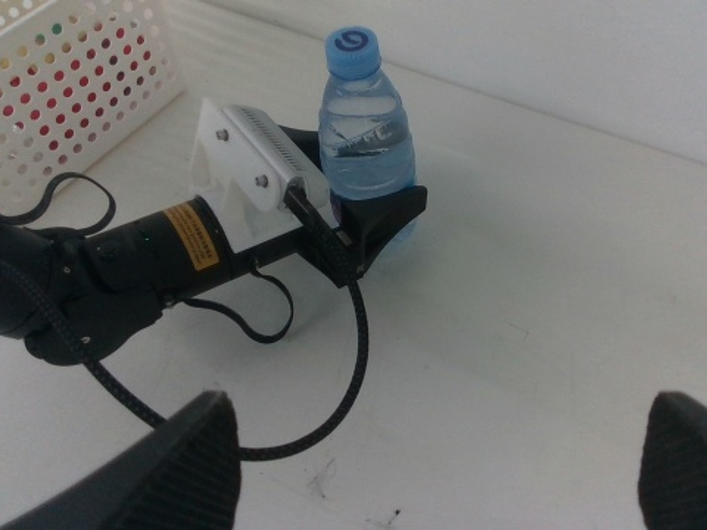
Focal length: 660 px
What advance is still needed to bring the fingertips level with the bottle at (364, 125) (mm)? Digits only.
311
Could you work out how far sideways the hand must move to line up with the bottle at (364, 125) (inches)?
1.2 left
